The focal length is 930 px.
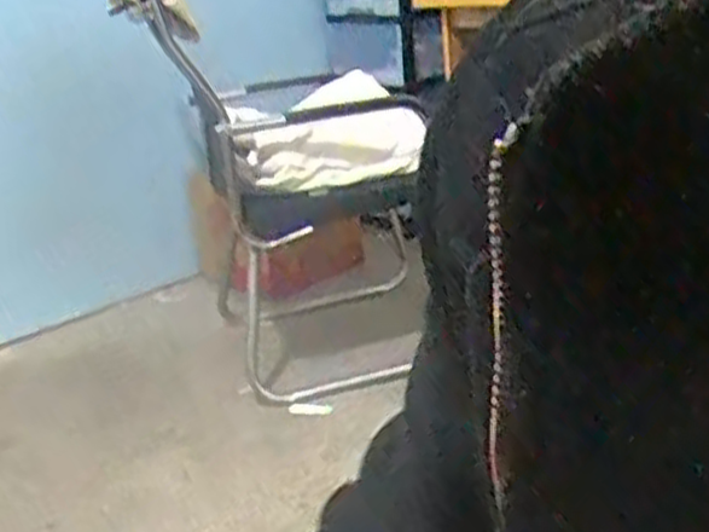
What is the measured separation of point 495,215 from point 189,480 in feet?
5.16

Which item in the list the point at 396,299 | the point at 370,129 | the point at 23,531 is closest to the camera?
the point at 23,531

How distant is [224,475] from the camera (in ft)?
5.51

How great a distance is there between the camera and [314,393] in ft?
6.08

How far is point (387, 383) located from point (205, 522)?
50.1 cm

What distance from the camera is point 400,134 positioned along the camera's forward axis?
174.6 centimetres

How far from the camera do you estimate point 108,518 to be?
1563mm

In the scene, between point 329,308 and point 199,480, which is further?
point 329,308

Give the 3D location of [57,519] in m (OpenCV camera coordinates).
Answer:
(-0.488, 0.416, 1.535)

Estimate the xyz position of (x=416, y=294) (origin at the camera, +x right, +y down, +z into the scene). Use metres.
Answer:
(0.147, 0.068, 2.222)

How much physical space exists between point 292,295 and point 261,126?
0.73m

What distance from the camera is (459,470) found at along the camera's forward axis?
0.46 meters

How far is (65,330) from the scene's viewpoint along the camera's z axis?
236.1 cm

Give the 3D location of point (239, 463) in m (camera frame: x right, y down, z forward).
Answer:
(-0.210, 0.362, 1.705)

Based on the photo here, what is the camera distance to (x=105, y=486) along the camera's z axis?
1642mm

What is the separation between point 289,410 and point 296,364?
0.732 feet

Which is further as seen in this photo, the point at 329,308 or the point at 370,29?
the point at 329,308

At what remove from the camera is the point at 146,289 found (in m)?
2.53

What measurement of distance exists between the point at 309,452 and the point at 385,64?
0.76m

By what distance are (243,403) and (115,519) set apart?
343 mm

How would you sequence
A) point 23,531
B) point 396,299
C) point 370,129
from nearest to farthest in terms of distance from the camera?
point 23,531 → point 370,129 → point 396,299

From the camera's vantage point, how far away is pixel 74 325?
2396mm

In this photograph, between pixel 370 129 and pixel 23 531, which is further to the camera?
pixel 370 129
